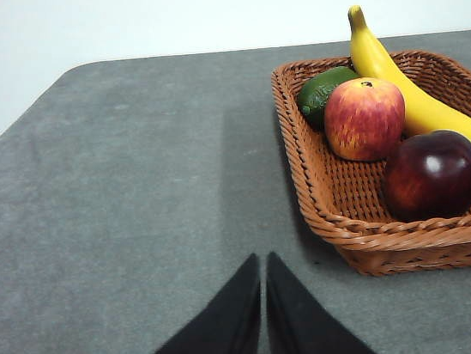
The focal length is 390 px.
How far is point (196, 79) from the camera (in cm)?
59.4
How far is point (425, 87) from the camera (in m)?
0.44
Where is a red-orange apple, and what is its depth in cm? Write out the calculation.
Pixel: (365, 106)
Edge pixels: (364, 77), (364, 160)
Size in pixels = 160 - 77 = 83 px
Real size ≈ 7.2 cm
Depth = focal length * real size / size in pixels = 390 * 7.2 / 83 = 33.8 cm
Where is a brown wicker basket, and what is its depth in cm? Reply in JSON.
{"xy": [340, 199], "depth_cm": 31.5}
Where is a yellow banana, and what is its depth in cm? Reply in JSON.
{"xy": [427, 114], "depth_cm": 34.7}
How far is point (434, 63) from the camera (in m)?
0.43
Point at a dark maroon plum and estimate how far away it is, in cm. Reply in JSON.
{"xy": [433, 172], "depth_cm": 25.6}
